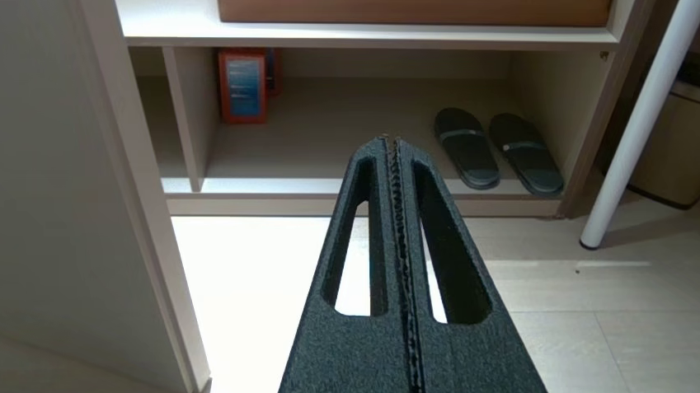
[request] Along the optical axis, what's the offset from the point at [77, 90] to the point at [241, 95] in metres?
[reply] 0.807 meters
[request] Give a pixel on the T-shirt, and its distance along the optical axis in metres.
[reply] No T-shirt in view
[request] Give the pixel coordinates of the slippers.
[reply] [526, 152]
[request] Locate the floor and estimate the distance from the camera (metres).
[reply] [632, 330], 1.002 meters
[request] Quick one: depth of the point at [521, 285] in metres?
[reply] 1.074 meters
